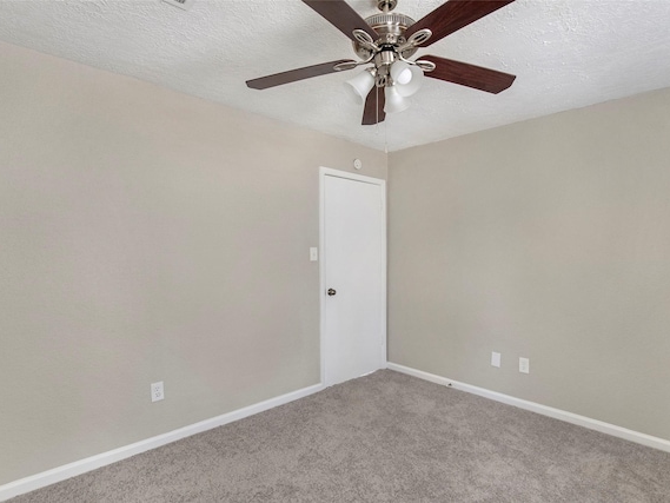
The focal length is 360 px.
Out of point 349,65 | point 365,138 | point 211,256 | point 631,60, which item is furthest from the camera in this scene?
point 365,138

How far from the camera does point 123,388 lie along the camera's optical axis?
220 centimetres

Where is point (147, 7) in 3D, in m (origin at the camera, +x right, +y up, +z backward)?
(-0.78, 1.02, -1.53)

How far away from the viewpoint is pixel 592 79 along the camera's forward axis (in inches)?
82.1

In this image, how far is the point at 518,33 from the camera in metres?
1.65

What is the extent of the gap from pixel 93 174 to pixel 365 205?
222 cm

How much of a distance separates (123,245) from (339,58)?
5.40 ft

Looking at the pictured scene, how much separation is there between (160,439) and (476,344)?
248 centimetres

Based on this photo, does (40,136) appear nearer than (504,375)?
Yes

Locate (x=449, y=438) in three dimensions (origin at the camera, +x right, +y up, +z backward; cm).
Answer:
(76, -125, -239)

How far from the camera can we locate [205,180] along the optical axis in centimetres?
252

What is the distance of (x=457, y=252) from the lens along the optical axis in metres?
3.22

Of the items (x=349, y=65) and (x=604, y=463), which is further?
(x=604, y=463)

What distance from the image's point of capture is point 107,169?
2140 millimetres

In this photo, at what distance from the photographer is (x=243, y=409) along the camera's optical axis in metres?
2.71

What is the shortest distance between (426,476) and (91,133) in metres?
2.70

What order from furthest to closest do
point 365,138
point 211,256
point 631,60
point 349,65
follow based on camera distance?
point 365,138 > point 211,256 > point 631,60 > point 349,65

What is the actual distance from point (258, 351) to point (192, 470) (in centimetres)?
88

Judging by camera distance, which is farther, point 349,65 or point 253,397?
point 253,397

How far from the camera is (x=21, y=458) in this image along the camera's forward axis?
6.27 feet

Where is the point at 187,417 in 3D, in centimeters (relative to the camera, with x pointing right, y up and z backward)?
(-99, -112, -246)

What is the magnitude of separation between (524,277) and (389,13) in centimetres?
220

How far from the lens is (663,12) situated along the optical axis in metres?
1.48
